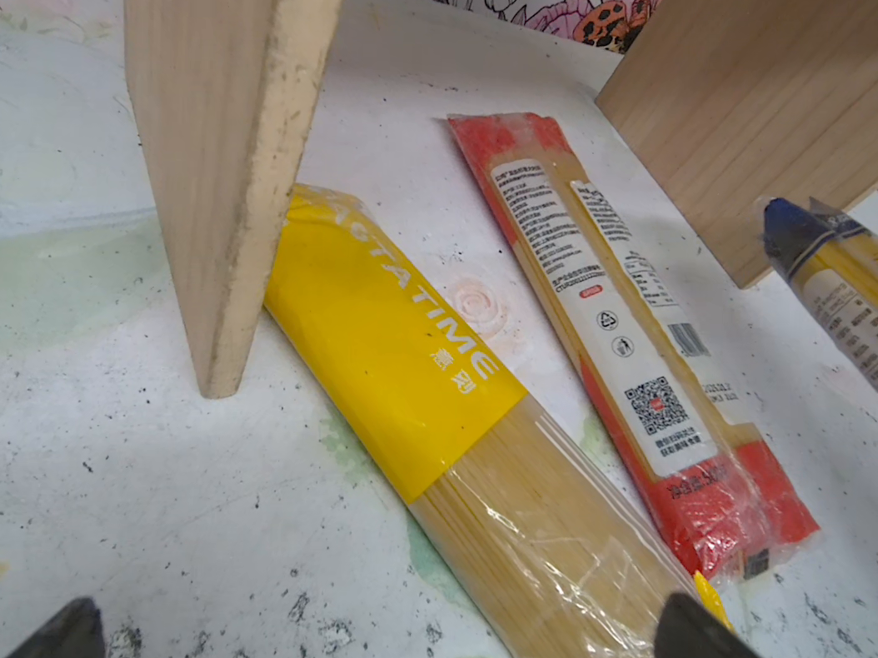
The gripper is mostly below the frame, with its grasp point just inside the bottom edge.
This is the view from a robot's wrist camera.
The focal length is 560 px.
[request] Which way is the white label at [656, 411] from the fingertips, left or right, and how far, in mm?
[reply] right by 137
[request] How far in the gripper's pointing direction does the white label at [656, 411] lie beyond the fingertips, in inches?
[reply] 6.5
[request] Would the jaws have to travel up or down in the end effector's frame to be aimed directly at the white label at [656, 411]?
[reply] down
